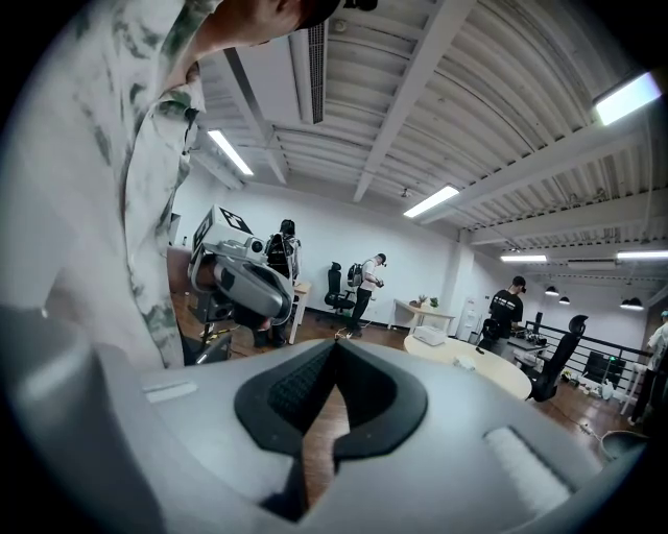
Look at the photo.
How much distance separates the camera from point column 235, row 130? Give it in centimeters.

194.5 centimeters

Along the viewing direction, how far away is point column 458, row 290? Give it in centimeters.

336.7 centimeters

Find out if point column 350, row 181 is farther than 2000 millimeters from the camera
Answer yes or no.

yes

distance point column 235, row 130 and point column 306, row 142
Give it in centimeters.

130.0 centimeters

